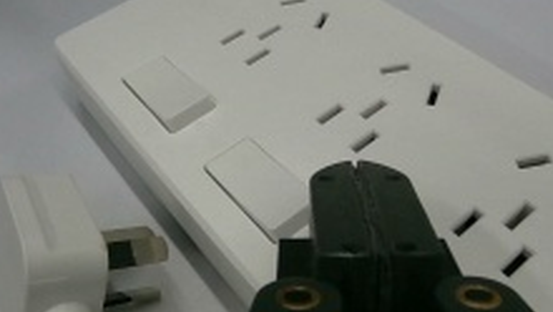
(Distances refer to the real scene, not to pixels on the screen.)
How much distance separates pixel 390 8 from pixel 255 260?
0.295ft

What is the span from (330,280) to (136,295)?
0.251 ft

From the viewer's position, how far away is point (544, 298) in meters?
0.099

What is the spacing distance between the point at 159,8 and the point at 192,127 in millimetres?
55

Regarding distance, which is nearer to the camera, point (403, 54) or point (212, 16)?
point (403, 54)

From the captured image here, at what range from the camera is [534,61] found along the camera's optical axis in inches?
6.81

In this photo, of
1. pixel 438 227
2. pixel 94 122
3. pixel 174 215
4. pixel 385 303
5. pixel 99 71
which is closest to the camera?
pixel 385 303

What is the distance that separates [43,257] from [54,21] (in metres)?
0.143

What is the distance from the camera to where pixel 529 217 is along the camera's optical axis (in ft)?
0.362

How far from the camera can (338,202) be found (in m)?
0.089

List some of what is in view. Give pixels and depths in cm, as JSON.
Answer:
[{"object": "plug", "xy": [46, 237], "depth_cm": 11.1}, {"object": "strip", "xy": [431, 111], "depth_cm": 13.3}]

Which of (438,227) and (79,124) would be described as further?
(79,124)

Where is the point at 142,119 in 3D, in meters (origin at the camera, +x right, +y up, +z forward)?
(-0.035, 0.009, 0.146)

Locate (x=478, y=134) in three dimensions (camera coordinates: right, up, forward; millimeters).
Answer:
(48, 5, 126)

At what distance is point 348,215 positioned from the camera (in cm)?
8.5

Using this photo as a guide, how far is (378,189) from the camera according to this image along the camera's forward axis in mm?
91

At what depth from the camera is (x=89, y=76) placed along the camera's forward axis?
161 millimetres

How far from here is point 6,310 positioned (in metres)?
0.123
